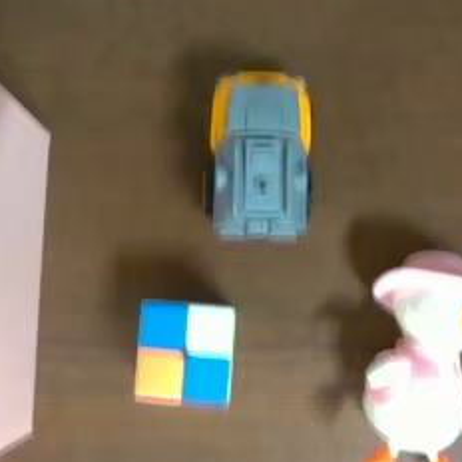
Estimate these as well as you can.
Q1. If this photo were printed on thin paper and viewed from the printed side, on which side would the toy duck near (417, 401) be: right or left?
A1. right

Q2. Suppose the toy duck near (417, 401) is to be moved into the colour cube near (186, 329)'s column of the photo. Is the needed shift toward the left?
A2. yes

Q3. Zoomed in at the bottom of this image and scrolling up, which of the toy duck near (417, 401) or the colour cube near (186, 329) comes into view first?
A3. the toy duck

